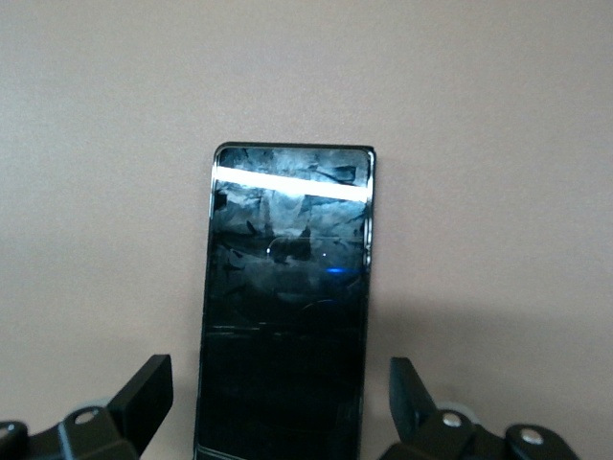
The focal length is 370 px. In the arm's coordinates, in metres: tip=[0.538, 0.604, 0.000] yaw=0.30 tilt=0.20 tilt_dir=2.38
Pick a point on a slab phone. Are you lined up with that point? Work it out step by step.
Slab phone: at (285, 307)
Spot straight below the gripper: (284, 366)
Error right in the image ≈ 0.002 m
Error up in the image ≈ 0.027 m
Image right, in the arm's axes = (cos(yaw), sin(yaw)) = (cos(0.30), sin(0.30)) = (0.955, 0.296)
Image up, in the arm's axes = (-sin(yaw), cos(yaw)) = (-0.296, 0.955)
Move = error right · image right + error up · image up = 0.002 · (0.955, 0.296) + 0.027 · (-0.296, 0.955) = (-0.006, 0.026) m
Target = tip + move = (0.538, 0.604) + (-0.006, 0.026) = (0.532, 0.630) m
Distance to move = √((-0.006)² + 0.026²) = 0.027 m
Lined up (within 0.02 m)? 0.027 ≥ 0.02, so no
